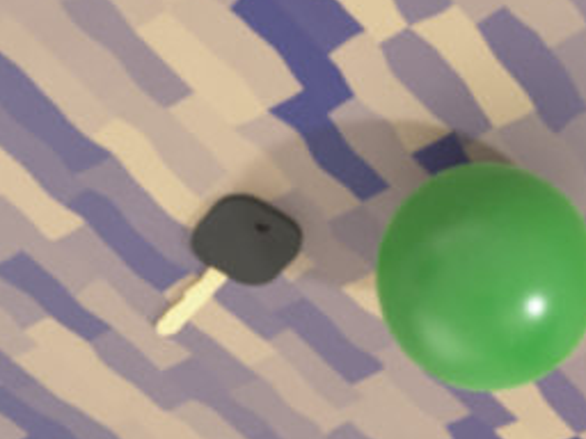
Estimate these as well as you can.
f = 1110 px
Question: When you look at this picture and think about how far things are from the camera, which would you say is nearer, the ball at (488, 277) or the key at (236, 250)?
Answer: the ball

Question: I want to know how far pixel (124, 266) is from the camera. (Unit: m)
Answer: approx. 0.332 m

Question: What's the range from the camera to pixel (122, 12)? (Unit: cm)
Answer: approx. 27.8 cm

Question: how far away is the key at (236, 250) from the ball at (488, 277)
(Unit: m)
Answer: approx. 0.090 m

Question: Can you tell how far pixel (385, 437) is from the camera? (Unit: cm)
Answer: approx. 36.7 cm

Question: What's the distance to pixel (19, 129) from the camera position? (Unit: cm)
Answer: approx. 30.5 cm

